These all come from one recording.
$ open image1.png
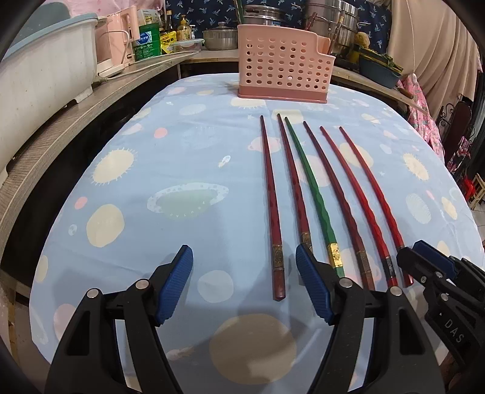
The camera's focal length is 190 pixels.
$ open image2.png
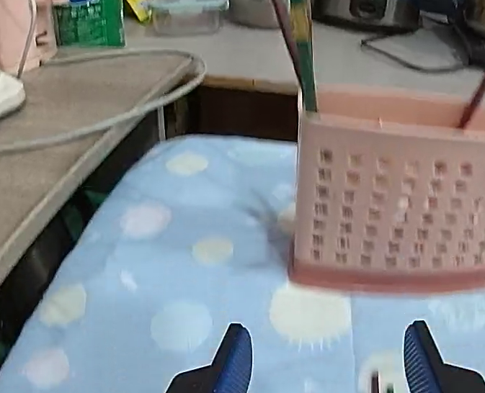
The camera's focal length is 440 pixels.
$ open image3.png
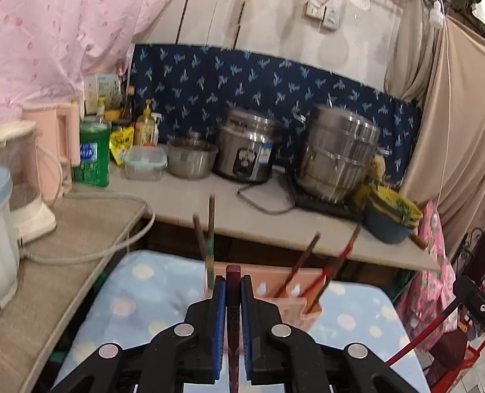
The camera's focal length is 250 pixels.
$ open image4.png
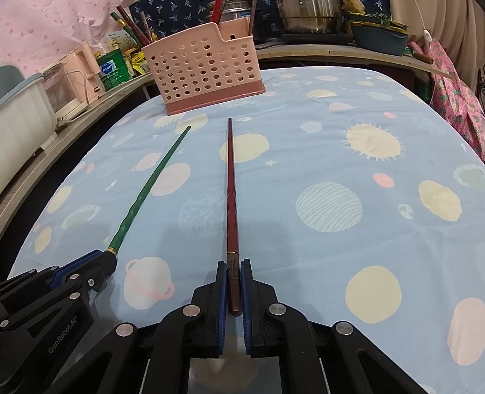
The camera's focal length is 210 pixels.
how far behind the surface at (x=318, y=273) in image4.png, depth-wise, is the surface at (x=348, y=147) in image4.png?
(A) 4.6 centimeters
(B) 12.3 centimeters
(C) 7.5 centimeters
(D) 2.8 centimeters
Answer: C
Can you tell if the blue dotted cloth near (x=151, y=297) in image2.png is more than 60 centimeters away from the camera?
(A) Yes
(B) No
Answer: B
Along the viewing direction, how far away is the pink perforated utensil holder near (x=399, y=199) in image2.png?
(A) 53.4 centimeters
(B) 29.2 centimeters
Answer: B
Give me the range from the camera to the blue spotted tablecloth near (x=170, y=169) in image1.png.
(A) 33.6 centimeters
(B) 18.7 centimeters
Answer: B
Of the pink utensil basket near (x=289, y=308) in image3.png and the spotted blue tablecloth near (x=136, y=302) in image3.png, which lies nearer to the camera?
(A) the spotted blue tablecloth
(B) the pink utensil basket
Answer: B
